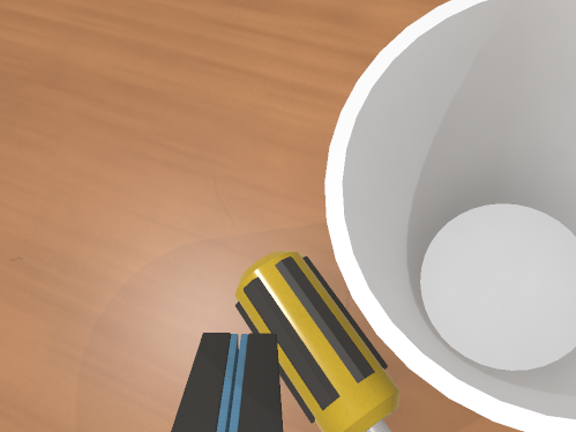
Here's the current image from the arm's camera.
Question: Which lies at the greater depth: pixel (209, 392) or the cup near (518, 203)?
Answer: The cup near (518, 203).

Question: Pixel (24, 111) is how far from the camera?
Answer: Approximately 23 centimeters.

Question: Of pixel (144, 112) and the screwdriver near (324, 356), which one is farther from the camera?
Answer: Pixel (144, 112).

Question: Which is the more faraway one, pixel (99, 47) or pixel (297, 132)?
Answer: Pixel (99, 47).

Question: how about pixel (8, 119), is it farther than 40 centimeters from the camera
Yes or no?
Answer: No.

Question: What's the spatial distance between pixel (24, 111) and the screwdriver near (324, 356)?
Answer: Approximately 16 centimeters.

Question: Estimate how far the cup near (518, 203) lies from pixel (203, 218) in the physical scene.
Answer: Approximately 10 centimeters.

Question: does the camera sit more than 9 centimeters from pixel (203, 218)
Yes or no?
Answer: Yes.

